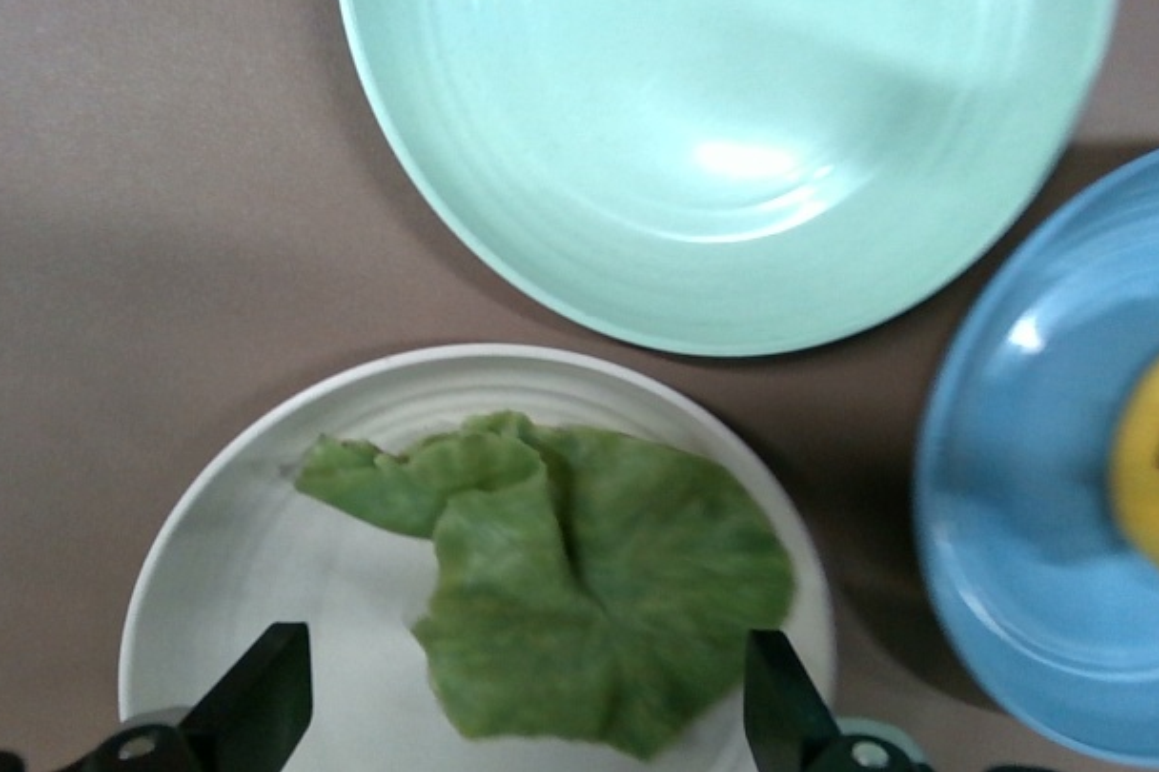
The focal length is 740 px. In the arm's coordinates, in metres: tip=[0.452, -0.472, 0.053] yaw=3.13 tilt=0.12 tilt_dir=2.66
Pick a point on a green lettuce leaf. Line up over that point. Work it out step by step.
Green lettuce leaf: pixel (570, 578)
Where the gripper would land: (521, 583)
Error right in the image ≈ 0.014 m
Error up in the image ≈ 0.000 m
Image right, in the arm's axes = (cos(yaw), sin(yaw)) = (cos(3.13), sin(3.13)) = (-1.000, 0.012)
Image up, in the arm's axes = (-sin(yaw), cos(yaw)) = (-0.012, -1.000)
Move = error right × image right + error up × image up = 0.014 × (-1.000, 0.012) + 0.000 × (-0.012, -1.000) = (-0.014, 0.000) m
Target = tip + move = (0.452, -0.472) + (-0.014, 0.000) = (0.438, -0.472) m
Length of the move = √((-0.014)² + 0.000²) = 0.014 m
Already lined up (within 0.02 m)? 0.014 < 0.02, so yes
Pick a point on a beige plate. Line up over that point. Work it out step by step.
Beige plate: pixel (248, 530)
Where the gripper would land: (521, 583)
Error right in the image ≈ -0.075 m
Error up in the image ≈ 0.018 m
Image right, in the arm's axes = (cos(yaw), sin(yaw)) = (cos(3.13), sin(3.13)) = (-1.000, 0.012)
Image up, in the arm's axes = (-sin(yaw), cos(yaw)) = (-0.012, -1.000)
Move = error right × image right + error up × image up = -0.075 × (-1.000, 0.012) + 0.018 × (-0.012, -1.000) = (0.075, -0.019) m
Target = tip + move = (0.452, -0.472) + (0.075, -0.019) = (0.527, -0.491) m
Length of the move = √(0.075² + (-0.019)²) = 0.077 m
Already lined up (within 0.02 m)? 0.077 ≥ 0.02, so no
